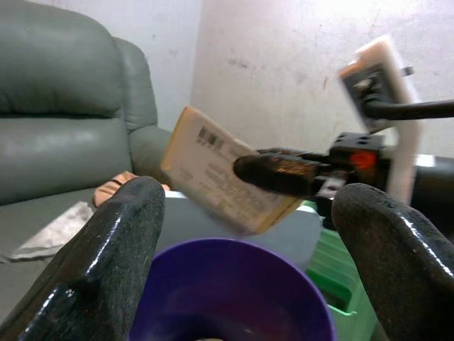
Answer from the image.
Check whether the distance from the camera to the flat card seen at x=224, y=171 exceeds 490 mm. Answer yes or no.
Answer:
no
I'd like the distance from the camera to the point at x=402, y=303. [millimeters] Answer in a sentence.
Answer:
The range from the camera to the point at x=402, y=303 is 67 mm.
please estimate depth for the point at x=20, y=263
[millimeters] Answer in a sentence.
Answer:
The point at x=20, y=263 has a depth from the camera of 601 mm.
how far is it the point at x=439, y=240 to the flat card seen at x=224, y=171
[millimeters] Answer in a sentence.
Answer:
A straight line from the point at x=439, y=240 to the flat card seen at x=224, y=171 would be 176 mm long.
